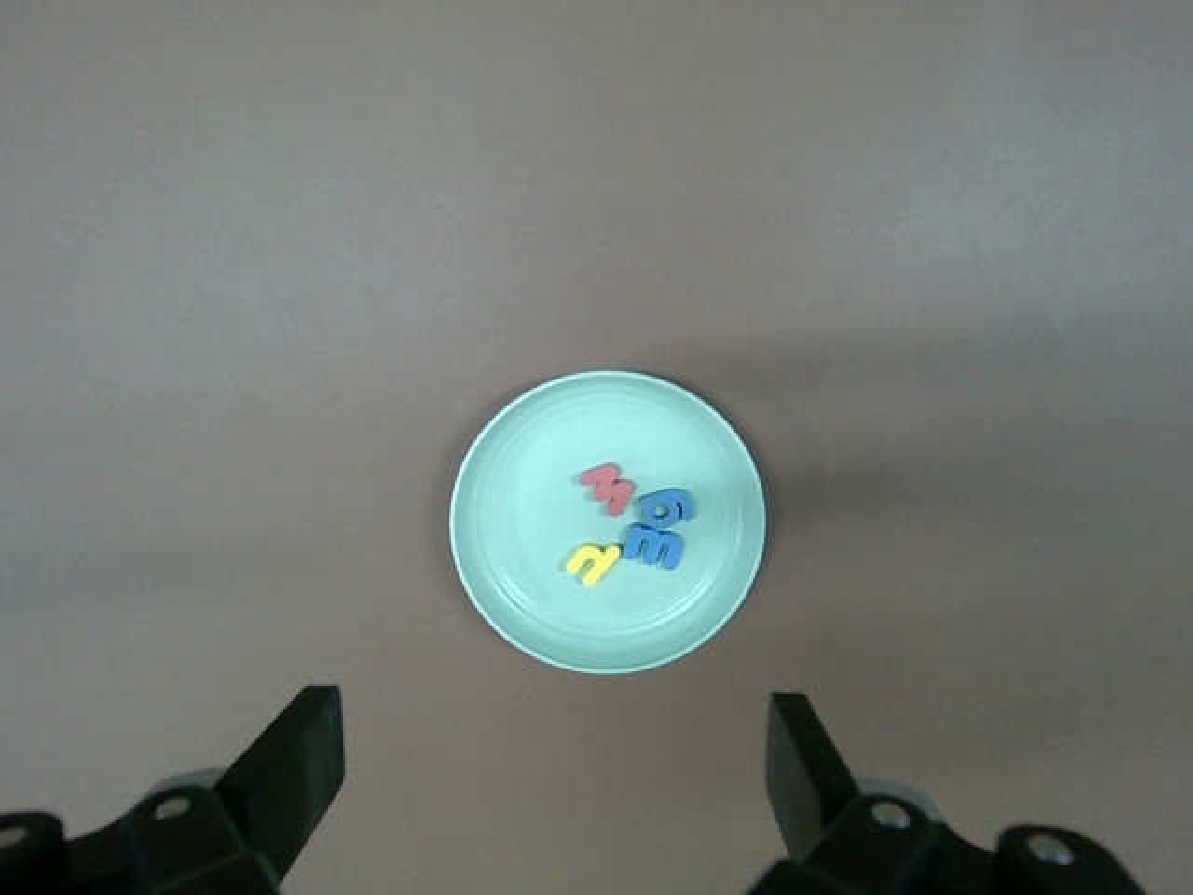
From the green plate at pixel 524,513 to the yellow foam small letter at pixel 586,554: what is the 3D move in camera-relative left/right, up/down and forward/back? Roughly is fine.

right 4 centimetres; down 3 centimetres; forward 0 centimetres

Does the green plate at pixel 524,513 span more than 40 centimetres in width?

no

